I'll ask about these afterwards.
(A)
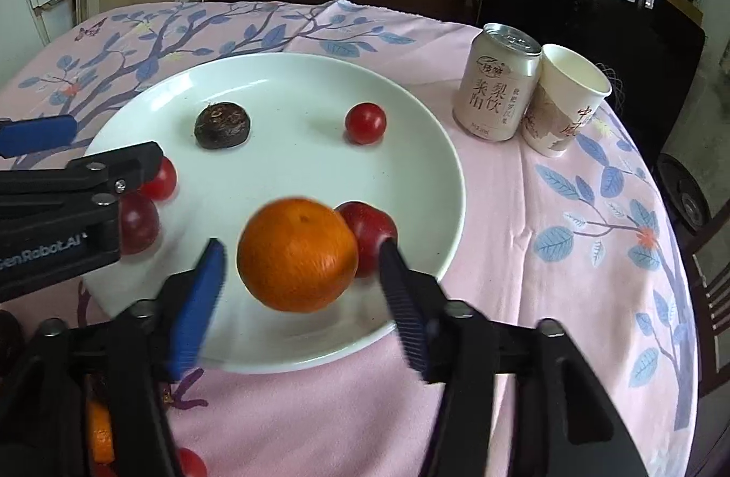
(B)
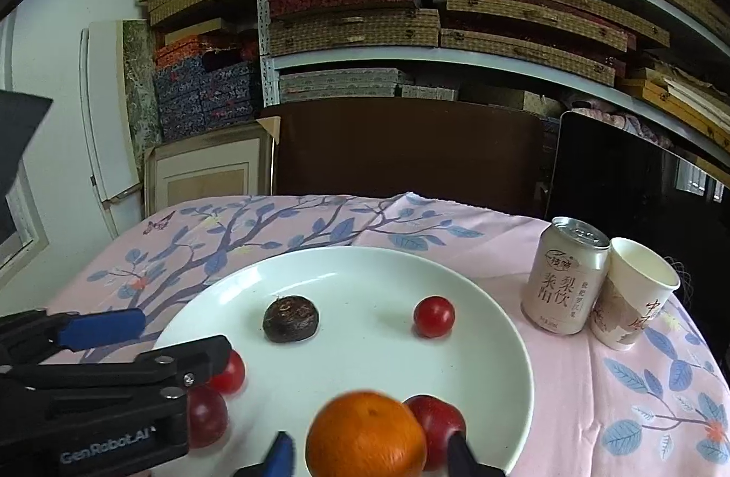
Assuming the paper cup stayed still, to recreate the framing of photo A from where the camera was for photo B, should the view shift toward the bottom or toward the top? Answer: Toward the bottom.
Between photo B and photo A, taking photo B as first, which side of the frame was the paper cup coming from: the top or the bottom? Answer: The bottom.
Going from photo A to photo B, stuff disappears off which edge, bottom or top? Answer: Bottom.
